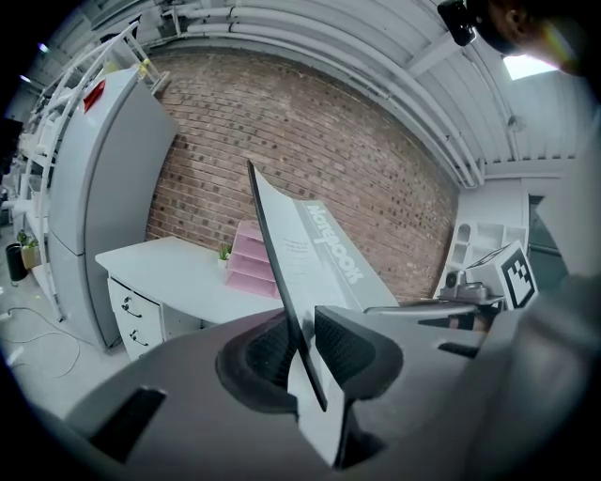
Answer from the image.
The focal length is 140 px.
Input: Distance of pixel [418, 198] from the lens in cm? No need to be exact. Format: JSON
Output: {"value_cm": 125}
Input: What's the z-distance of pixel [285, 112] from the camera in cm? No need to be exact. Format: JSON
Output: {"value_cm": 84}
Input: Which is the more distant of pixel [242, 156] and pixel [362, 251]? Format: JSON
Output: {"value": "pixel [362, 251]"}
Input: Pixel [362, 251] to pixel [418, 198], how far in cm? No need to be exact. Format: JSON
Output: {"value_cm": 92}
